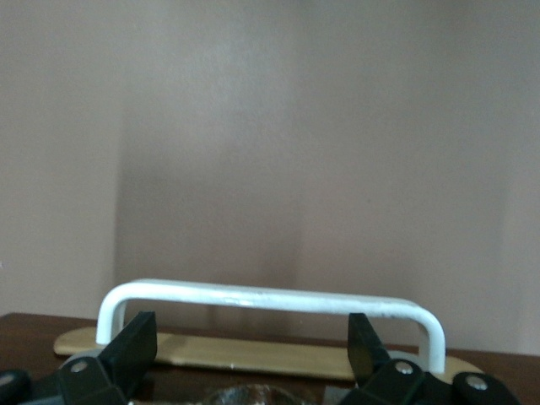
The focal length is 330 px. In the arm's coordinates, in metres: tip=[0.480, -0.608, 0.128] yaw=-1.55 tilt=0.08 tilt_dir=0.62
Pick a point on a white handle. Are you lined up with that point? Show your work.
White handle: pixel (160, 290)
Going straight down, the gripper lands at: (268, 270)
Gap right in the picture ≈ -0.040 m
Gap up in the picture ≈ 0.025 m (measured parallel to the ground, though from here the point appears below the landing spot)
Picture right, in the arm's axes = (cos(yaw), sin(yaw)) = (cos(-1.55), sin(-1.55)) = (0.021, -1.000)
Picture up, in the arm's axes = (-sin(yaw), cos(yaw)) = (1.000, 0.021)
Move = gap right · picture right + gap up · picture up = -0.040 · (0.021, -1.000) + 0.025 · (1.000, 0.021) = (0.024, 0.041) m
Target = tip + move = (0.480, -0.608) + (0.024, 0.041) = (0.504, -0.567) m
Length of the move = √(0.024² + 0.041²) = 0.048 m
Lined up (within 0.02 m)? 0.048 ≥ 0.02, so no
